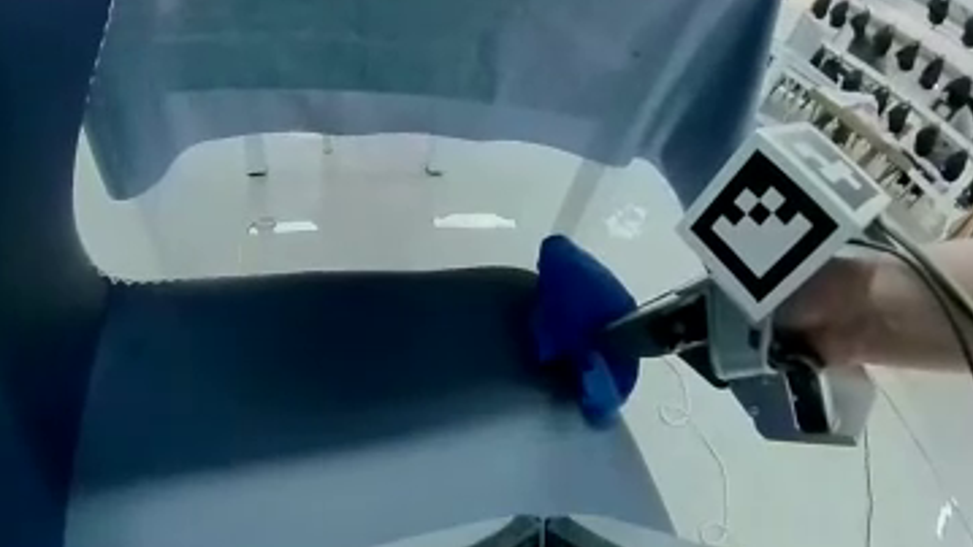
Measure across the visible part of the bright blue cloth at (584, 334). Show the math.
True size ≈ 12.9 cm
Opposite edges: (584, 250), (584, 415)
Apparent size = 415 − 250 = 165 px
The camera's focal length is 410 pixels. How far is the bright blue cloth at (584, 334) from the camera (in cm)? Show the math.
Depth = focal length × true size ÷ apparent size = 410 × 12.9 ÷ 165 = 32.1 cm
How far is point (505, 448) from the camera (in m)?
0.26
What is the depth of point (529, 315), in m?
0.34
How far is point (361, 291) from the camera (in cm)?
29.8
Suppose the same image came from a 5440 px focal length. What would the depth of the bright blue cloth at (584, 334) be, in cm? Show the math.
Depth = focal length × true size ÷ apparent size = 5440 × 12.9 ÷ 165 = 425.3 cm
